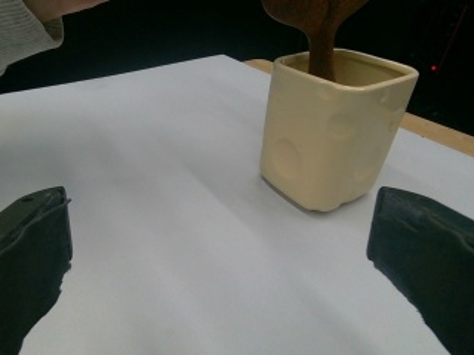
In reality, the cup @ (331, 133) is 97 mm wide.
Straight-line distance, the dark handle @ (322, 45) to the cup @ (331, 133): 69 mm.
